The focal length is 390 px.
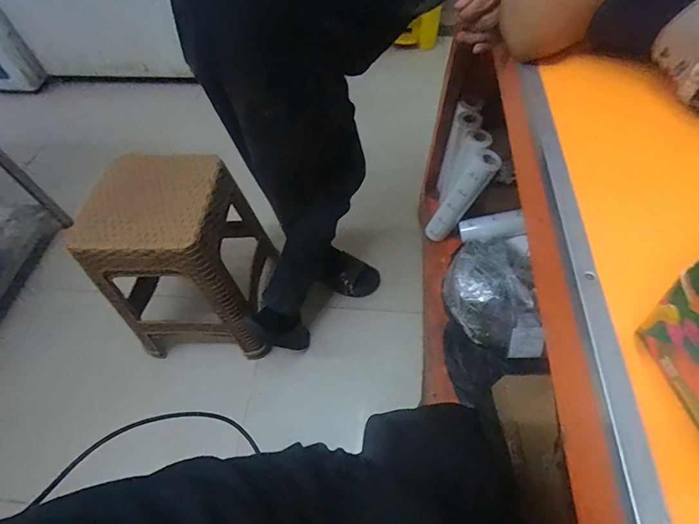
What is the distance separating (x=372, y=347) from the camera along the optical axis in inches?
51.70

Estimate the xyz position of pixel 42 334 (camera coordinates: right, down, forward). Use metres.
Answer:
(-0.981, 0.231, 1.243)

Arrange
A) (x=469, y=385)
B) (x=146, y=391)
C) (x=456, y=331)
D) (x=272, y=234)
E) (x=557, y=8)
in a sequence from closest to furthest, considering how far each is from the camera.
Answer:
(x=557, y=8), (x=469, y=385), (x=456, y=331), (x=146, y=391), (x=272, y=234)

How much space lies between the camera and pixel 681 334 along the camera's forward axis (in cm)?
20.5

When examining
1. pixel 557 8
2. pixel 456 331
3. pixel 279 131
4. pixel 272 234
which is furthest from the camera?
pixel 272 234

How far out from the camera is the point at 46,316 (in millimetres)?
1257

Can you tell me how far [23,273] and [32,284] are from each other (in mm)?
59

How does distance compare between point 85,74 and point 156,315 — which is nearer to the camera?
point 156,315

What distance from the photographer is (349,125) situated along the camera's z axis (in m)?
0.908

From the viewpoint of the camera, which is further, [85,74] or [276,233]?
[85,74]

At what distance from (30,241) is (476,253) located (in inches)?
58.64

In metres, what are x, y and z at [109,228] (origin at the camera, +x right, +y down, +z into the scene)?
(-0.513, -0.071, 0.831)

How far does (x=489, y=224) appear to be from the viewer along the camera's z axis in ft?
3.584

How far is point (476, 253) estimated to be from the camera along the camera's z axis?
101.4cm

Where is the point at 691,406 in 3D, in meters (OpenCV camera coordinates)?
(0.190, 0.080, 0.216)

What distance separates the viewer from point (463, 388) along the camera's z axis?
36.89 inches

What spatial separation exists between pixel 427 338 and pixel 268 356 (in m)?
0.485

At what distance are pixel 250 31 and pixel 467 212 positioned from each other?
70.1 cm

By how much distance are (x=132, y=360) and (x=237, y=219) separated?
1.738 ft

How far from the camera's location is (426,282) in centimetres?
116.5

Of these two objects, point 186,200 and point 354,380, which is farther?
point 354,380

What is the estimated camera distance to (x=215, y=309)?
3.367ft

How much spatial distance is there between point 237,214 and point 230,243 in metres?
0.143
